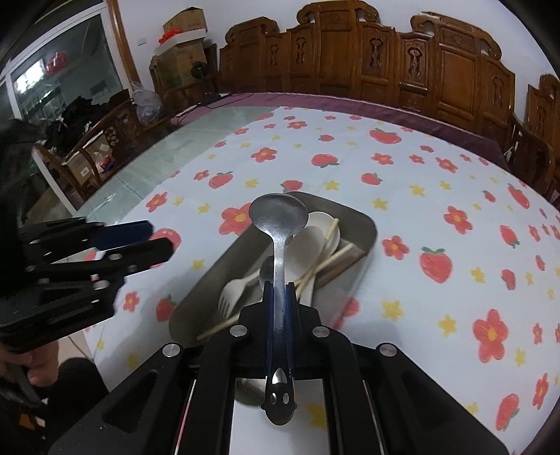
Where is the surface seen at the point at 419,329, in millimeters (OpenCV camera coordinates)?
(145, 97, 173)

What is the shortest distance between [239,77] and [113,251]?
1798mm

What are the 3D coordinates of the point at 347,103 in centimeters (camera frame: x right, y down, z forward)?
(35.4, -68.2, 91.6)

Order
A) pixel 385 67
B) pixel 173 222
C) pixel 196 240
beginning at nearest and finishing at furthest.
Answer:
pixel 196 240 → pixel 173 222 → pixel 385 67

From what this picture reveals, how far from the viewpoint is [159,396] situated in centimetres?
4.3

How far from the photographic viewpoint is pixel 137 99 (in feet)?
3.952

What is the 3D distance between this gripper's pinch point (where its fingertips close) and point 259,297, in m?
0.106

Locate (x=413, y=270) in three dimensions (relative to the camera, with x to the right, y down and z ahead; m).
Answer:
(0.158, 0.040, 0.217)

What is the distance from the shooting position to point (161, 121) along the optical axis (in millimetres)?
1384

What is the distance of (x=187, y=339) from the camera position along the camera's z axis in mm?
180

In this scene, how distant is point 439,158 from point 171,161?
0.665 metres

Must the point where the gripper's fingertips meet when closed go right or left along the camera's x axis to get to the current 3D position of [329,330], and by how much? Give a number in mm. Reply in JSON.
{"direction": "right", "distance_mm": 19}

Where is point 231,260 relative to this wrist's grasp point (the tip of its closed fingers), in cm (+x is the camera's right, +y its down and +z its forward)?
(-5.0, -1.1, 9.0)

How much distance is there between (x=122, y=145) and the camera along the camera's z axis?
0.859m

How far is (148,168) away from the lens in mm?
522

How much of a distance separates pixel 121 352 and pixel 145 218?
25.7 cm

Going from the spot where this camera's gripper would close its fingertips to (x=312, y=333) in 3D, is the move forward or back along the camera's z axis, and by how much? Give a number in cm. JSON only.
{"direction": "back", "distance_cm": 5.0}

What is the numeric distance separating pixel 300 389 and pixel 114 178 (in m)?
0.790

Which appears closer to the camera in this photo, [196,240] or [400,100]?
[196,240]

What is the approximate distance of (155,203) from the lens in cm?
38.8

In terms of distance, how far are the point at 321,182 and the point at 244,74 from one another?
1560 millimetres

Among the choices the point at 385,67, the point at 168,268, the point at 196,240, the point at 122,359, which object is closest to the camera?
the point at 122,359

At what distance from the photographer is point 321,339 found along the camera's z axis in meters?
0.075

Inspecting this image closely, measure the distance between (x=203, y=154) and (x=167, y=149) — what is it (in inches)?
8.29

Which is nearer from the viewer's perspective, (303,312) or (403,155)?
(303,312)

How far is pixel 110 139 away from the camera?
77.0 centimetres

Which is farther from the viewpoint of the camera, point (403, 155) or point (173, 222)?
point (403, 155)
